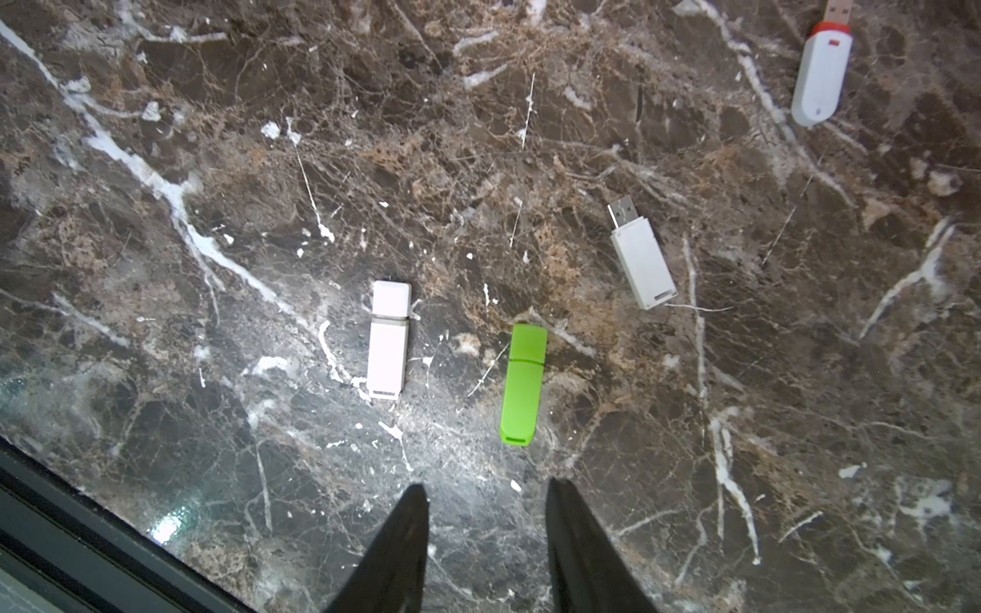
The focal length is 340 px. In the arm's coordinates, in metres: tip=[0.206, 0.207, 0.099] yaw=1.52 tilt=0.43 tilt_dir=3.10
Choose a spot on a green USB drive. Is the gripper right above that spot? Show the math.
Green USB drive: at (526, 358)
Where the gripper would land: (491, 398)
Offset right in the picture: about 0.018 m
Offset up in the picture: about 0.022 m
Picture right, in the arm's axes = (cos(yaw), sin(yaw)) = (cos(1.52), sin(1.52)) = (0.051, 0.999)
Picture up, in the arm's axes = (-sin(yaw), cos(yaw)) = (-0.999, 0.051)
Move = offset right * picture right + offset up * picture up = 0.018 * (0.051, 0.999) + 0.022 * (-0.999, 0.051) = (-0.021, 0.019) m
New position = tip + move = (0.206, 0.207) + (-0.021, 0.019) = (0.185, 0.226) m
Length of the move = sqrt((-0.021)^2 + 0.019^2) = 0.028 m
Lined up (within 0.02 m)? 0.028 >= 0.02, so no
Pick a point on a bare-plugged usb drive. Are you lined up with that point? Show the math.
Bare-plugged usb drive: at (638, 250)
Where the gripper would land: (491, 398)
Offset right in the picture: about 0.073 m
Offset up in the picture: about 0.074 m
Picture right, in the arm's axes = (cos(yaw), sin(yaw)) = (cos(1.52), sin(1.52)) = (0.051, 0.999)
Picture up, in the arm's axes = (-sin(yaw), cos(yaw)) = (-0.999, 0.051)
Move = offset right * picture right + offset up * picture up = 0.073 * (0.051, 0.999) + 0.074 * (-0.999, 0.051) = (-0.070, 0.077) m
New position = tip + move = (0.206, 0.207) + (-0.070, 0.077) = (0.136, 0.284) m
Length of the move = sqrt((-0.070)^2 + 0.077^2) = 0.104 m
Lined up (within 0.02 m)? 0.104 >= 0.02, so no
